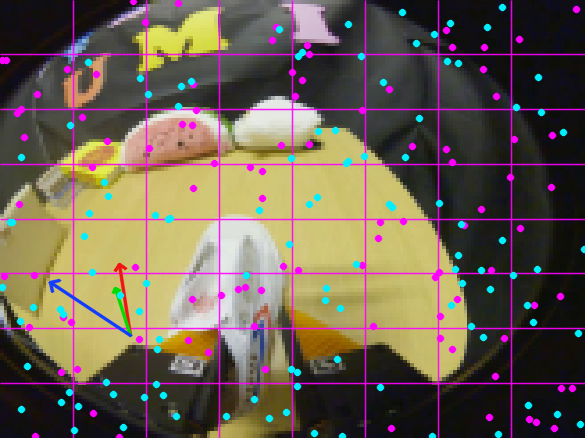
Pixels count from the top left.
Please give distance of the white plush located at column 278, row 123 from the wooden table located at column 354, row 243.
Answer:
11.2 inches
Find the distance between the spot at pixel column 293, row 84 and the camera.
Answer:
19.6 inches
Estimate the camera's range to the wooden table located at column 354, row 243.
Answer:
8.5 inches
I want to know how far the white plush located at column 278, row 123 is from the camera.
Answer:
13.2 inches
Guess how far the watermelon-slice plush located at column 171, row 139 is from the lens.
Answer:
12.8 inches
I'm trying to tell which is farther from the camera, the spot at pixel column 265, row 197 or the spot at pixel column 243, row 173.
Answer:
The spot at pixel column 243, row 173
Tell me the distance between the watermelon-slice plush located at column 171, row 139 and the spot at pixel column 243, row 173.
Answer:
7.6 inches
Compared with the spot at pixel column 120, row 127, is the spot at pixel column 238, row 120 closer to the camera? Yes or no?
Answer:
Yes
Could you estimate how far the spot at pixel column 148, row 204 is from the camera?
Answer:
10.7 inches
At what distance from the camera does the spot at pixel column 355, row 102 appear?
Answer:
22.2 inches
